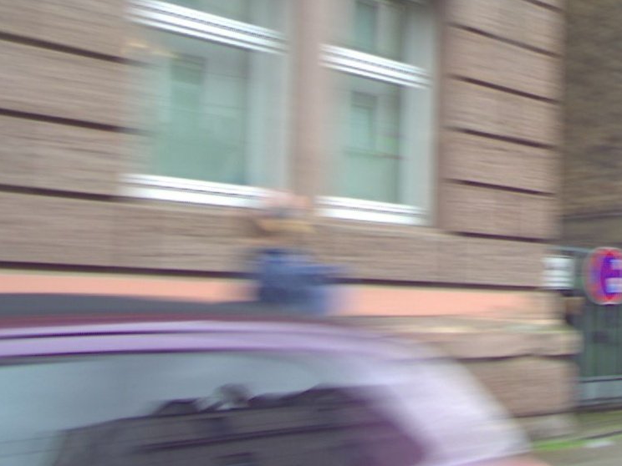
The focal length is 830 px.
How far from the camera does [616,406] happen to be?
28.6 feet

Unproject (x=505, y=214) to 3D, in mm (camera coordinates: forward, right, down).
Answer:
(6660, 1589, -157)

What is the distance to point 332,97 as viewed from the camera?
245 inches

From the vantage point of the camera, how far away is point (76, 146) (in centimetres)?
513

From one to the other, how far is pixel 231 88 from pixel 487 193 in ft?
6.92

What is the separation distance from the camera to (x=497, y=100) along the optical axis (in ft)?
22.0

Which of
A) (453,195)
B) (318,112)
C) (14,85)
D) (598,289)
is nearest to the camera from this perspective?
(14,85)

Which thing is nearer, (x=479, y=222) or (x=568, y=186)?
(x=479, y=222)

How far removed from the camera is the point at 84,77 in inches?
203

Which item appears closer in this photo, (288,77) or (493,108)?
(288,77)

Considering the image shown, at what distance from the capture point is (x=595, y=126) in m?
10.3

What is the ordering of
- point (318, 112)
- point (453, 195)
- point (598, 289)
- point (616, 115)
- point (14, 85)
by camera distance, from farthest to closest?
point (616, 115)
point (598, 289)
point (453, 195)
point (318, 112)
point (14, 85)

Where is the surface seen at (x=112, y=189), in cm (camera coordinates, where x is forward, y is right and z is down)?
(520, -112, -23)

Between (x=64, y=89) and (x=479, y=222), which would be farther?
(x=479, y=222)

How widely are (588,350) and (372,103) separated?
3876 millimetres

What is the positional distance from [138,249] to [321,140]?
1.48 metres

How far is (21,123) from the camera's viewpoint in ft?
16.4

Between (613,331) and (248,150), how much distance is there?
4.76 metres

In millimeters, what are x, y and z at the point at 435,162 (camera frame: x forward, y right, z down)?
(6714, 1022, -552)

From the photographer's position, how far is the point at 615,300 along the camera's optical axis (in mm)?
8429

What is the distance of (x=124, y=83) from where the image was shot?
5261 mm

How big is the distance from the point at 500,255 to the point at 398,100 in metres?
1.53

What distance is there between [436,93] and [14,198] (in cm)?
329
